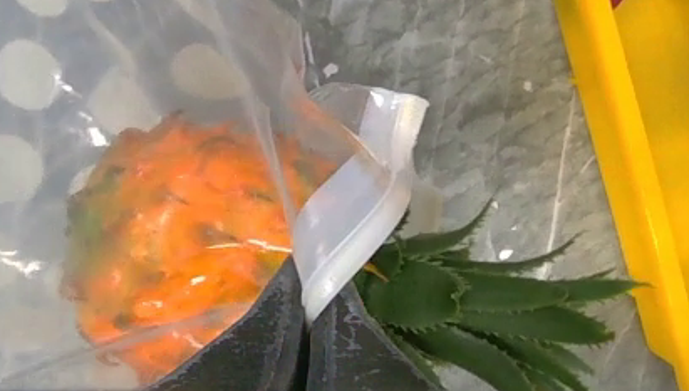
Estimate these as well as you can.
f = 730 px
Compute the norm of the vector from pixel (284, 292) to pixel (202, 36). In inches, please. A rough figure will do. -> 11 in
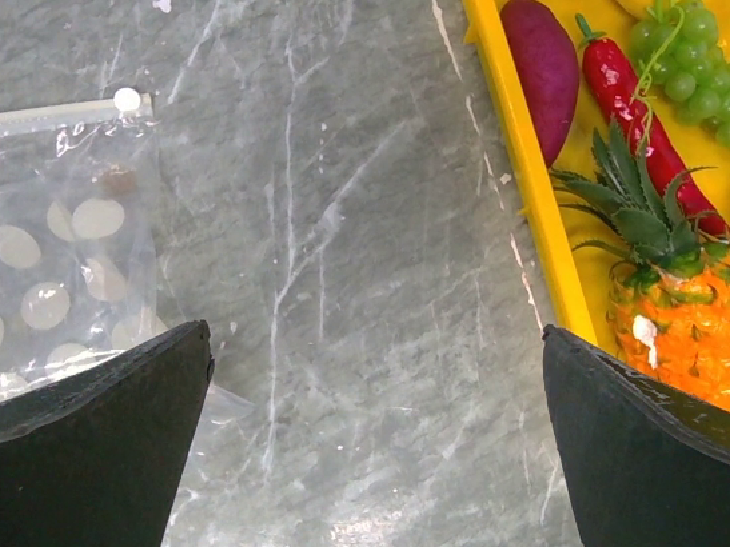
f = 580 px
Compute the norm of the vector from pixel (375, 154) to pixel (439, 362). In inches, please. A rough figure will do. -> 6 in
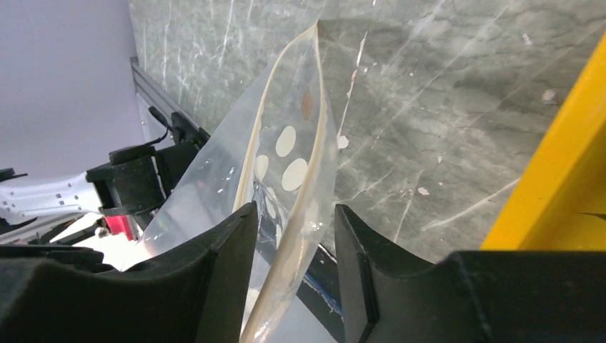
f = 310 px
Compute the norm of the vector from pixel (469, 236) to pixel (157, 271). In inches, please. A rough figure will do. -> 8 in
